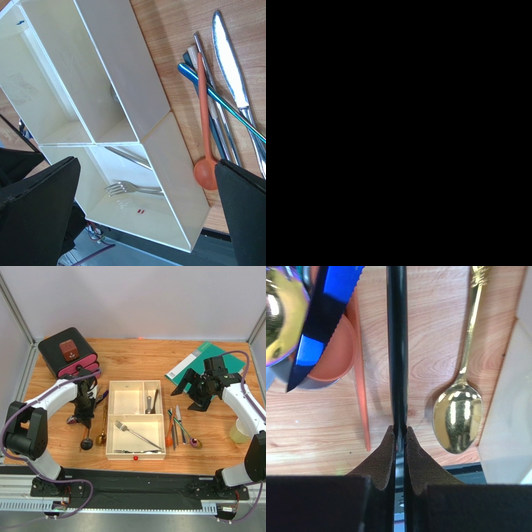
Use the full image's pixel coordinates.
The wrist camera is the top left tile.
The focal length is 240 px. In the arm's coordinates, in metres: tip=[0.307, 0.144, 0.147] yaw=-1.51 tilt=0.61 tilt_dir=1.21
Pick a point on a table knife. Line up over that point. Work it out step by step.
Table knife: at (235, 83)
Going straight down, the gripper lands at: (218, 81)
Error right in the image ≈ 0.017 m
Error up in the image ≈ 0.004 m
Image right, in the arm's axes = (cos(yaw), sin(yaw)) = (cos(-1.51), sin(-1.51)) = (0.061, -0.998)
Image up, in the arm's axes = (-sin(yaw), cos(yaw)) = (0.998, 0.061)
Move = error right × image right + error up × image up = 0.017 × (0.061, -0.998) + 0.004 × (0.998, 0.061) = (0.005, -0.017) m
New position = tip + move = (0.307, 0.144) + (0.005, -0.017) = (0.312, 0.127) m
Length of the move = √(0.005² + (-0.017)²) = 0.018 m
Already lined up (within 0.02 m)? 0.018 < 0.02, so yes
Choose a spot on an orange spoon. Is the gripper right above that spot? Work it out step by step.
Orange spoon: at (203, 122)
Going straight down, the gripper lands at: (218, 81)
Error right in the image ≈ -0.005 m
Error up in the image ≈ -0.043 m
Image right, in the arm's axes = (cos(yaw), sin(yaw)) = (cos(-1.51), sin(-1.51)) = (0.061, -0.998)
Image up, in the arm's axes = (-sin(yaw), cos(yaw)) = (0.998, 0.061)
Move = error right × image right + error up × image up = -0.005 × (0.061, -0.998) + (-0.043) × (0.998, 0.061) = (-0.043, 0.002) m
New position = tip + move = (0.307, 0.144) + (-0.043, 0.002) = (0.264, 0.146) m
Length of the move = √((-0.043)² + 0.002²) = 0.043 m
Lined up (within 0.02 m)? 0.043 ≥ 0.02, so no
